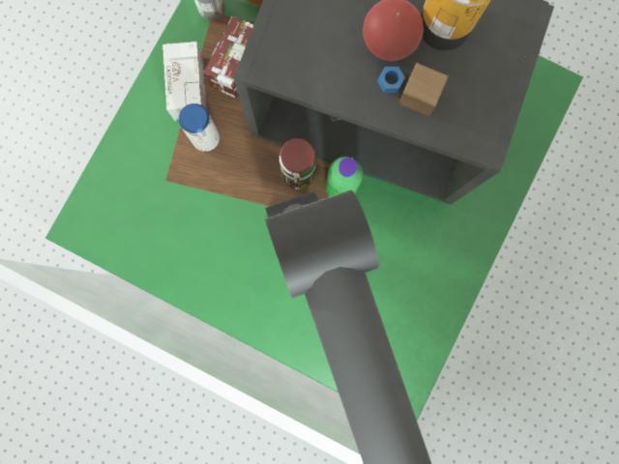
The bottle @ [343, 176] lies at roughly one hundred two centimetres from the camera.
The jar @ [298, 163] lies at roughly one hundred four centimetres from the camera.
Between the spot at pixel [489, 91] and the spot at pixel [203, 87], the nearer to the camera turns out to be the spot at pixel [489, 91].
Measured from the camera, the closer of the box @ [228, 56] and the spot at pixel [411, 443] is the spot at pixel [411, 443].
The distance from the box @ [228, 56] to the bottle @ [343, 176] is thirty-three centimetres.
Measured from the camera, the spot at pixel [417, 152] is one hundred eighteen centimetres away.
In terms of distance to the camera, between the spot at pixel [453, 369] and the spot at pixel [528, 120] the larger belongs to the spot at pixel [453, 369].
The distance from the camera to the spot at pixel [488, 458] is one hundred seventy-six centimetres.
